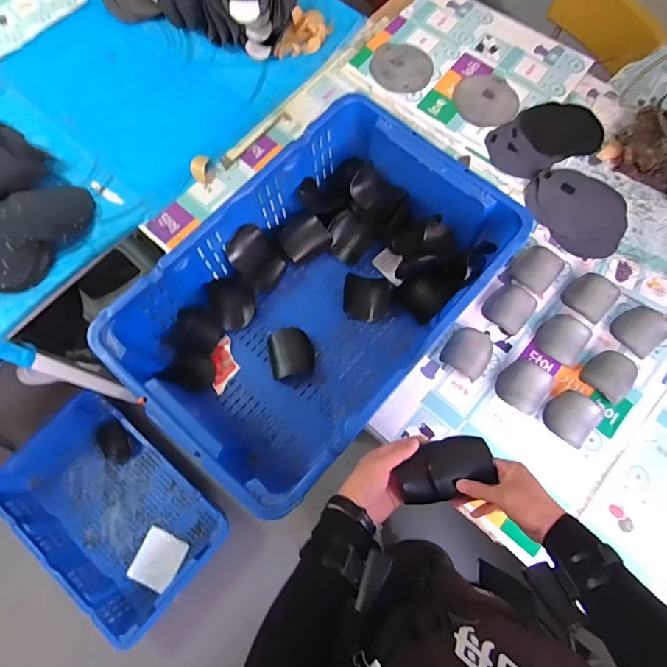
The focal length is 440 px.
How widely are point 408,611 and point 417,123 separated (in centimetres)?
100.4

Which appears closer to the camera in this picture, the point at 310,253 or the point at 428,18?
the point at 310,253

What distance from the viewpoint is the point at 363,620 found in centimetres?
54.3

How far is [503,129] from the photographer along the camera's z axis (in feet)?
3.47

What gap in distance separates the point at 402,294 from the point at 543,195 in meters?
0.41

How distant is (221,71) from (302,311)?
677mm

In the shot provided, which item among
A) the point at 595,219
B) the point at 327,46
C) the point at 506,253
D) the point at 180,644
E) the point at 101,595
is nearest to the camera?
the point at 506,253

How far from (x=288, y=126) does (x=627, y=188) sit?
2.701 feet

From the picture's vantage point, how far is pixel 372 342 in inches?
34.71

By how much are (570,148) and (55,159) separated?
129.9cm

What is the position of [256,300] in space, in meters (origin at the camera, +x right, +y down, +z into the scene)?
(-0.152, -0.066, 0.867)

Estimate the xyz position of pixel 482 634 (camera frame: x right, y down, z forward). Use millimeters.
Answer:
(133, 268, 391)

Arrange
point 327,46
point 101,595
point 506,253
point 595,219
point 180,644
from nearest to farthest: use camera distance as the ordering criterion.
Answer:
point 506,253 → point 595,219 → point 327,46 → point 101,595 → point 180,644

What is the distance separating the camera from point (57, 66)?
1.11m

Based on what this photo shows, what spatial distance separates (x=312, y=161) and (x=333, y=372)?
0.43 metres

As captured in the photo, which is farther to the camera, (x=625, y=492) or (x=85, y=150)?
(x=85, y=150)

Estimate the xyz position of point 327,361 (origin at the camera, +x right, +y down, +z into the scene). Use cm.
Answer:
(-1.2, 5.4, 86.1)

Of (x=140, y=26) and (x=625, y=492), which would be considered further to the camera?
(x=140, y=26)

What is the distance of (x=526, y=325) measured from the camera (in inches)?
35.87

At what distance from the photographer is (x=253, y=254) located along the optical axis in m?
0.88

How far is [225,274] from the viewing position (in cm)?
88.6

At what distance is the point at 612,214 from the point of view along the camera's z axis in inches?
39.89

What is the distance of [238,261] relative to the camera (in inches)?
33.78
